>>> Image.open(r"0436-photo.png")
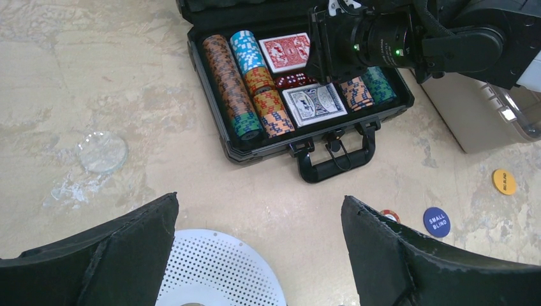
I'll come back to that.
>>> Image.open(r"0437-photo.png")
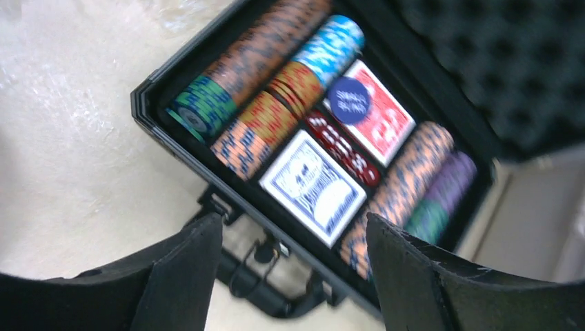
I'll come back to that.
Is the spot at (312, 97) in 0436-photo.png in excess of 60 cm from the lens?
No

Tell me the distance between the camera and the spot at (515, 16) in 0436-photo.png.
19.3 cm

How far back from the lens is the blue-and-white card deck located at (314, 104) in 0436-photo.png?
42.9 cm

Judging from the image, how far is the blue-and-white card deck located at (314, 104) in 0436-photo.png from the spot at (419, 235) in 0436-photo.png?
35.4 cm

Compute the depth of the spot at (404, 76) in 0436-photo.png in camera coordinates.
53.2 cm

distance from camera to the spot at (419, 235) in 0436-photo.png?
9.2 cm

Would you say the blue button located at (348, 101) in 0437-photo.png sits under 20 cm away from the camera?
No

